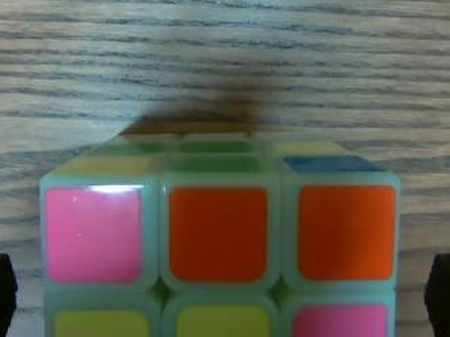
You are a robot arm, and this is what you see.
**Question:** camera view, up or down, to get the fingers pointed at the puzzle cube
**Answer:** That's a move up.

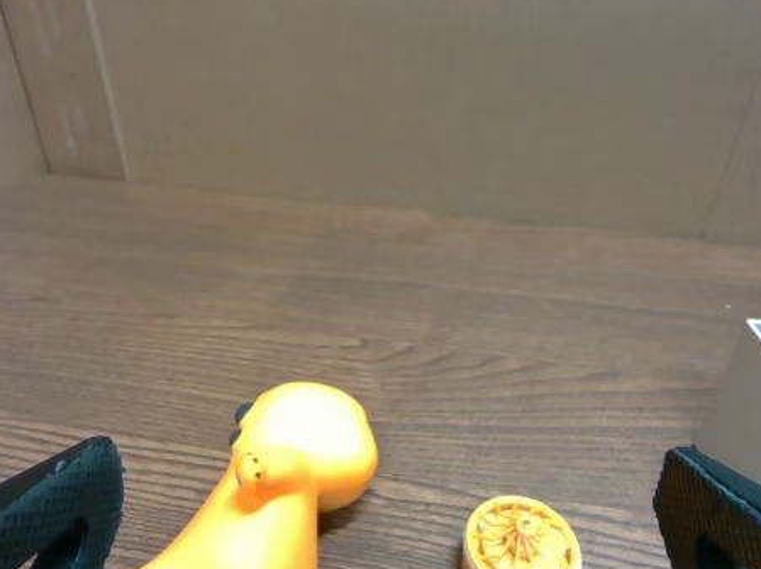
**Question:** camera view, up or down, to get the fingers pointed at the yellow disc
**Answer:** That's a move down.

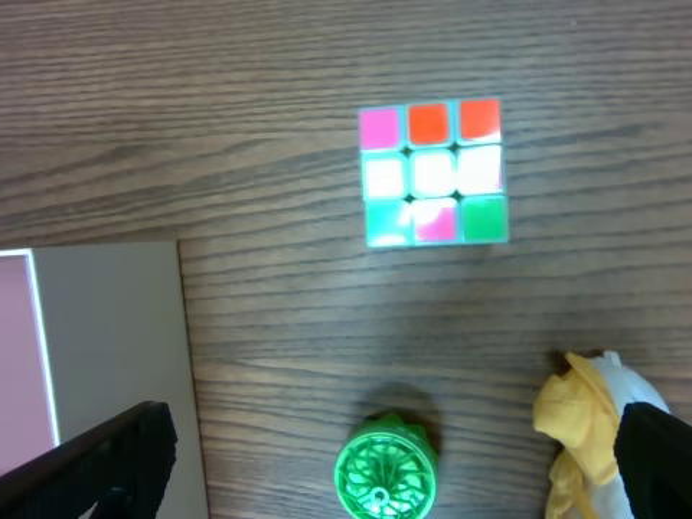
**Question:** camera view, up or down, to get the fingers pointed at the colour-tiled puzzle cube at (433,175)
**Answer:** That's a move up.

